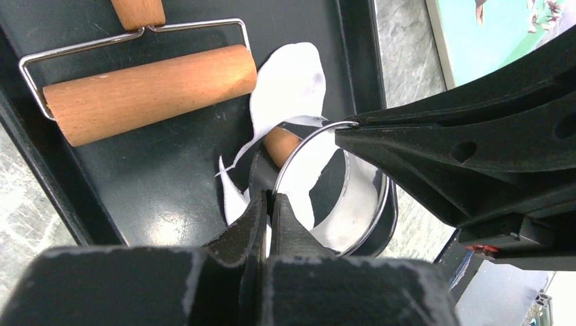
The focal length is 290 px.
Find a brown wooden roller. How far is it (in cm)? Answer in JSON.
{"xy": [102, 104], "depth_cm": 13.9}
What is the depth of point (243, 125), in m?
0.21
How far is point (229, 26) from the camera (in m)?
0.19
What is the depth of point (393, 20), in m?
0.27
